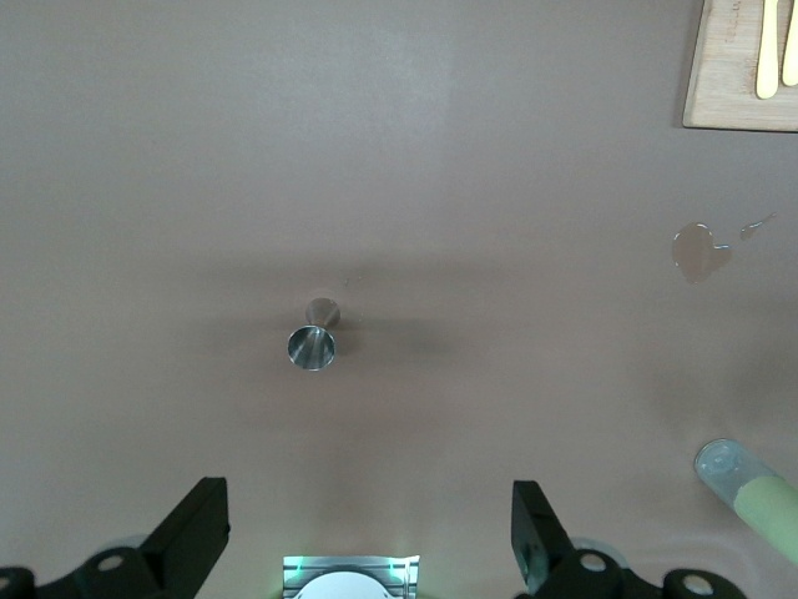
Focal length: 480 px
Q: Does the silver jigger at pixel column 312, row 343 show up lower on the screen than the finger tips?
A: No.
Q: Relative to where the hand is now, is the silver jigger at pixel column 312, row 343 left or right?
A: Hmm, left.
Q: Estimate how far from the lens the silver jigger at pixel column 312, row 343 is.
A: Approximately 49.4 centimeters.
